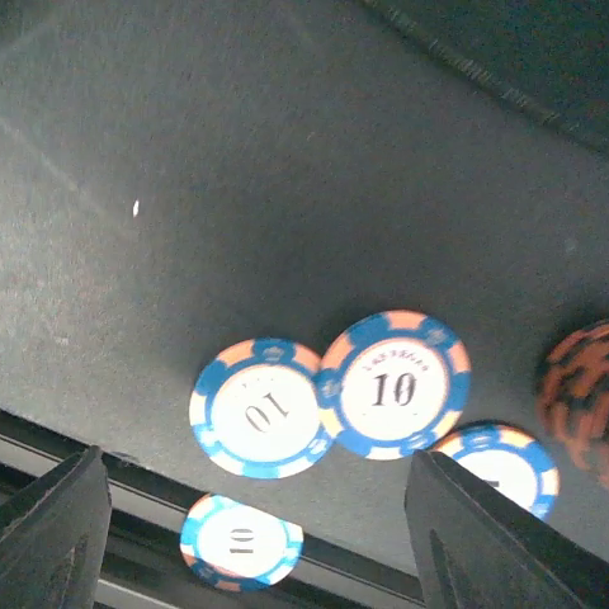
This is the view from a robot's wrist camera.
Q: Determine whether the blue-and-white chip at pixel (x=392, y=381) is positioned to the right of the gripper in the frame. Return a boolean.
A: True
Q: How far away from the fingertips is the blue-white chip at pixel (x=237, y=546)?
A: 0.07m
Q: How far in the gripper's pointing direction does the blue-and-white chip at pixel (x=392, y=381) lie beyond the fingertips?
A: 0.04m
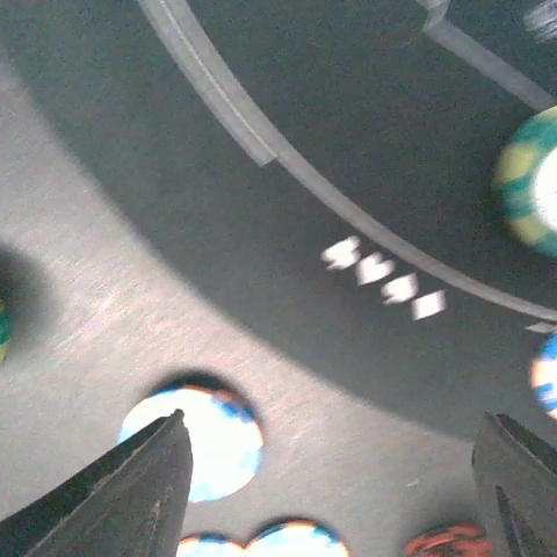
Q: Determine whether the blue-white chip at pixel (x=225, y=435) is positioned to the right of the gripper in the frame. Return a boolean.
A: False
Q: How far in the gripper's pointing direction does the blue-white chip at pixel (x=225, y=435) lie beyond the fingertips?
A: 0.04m
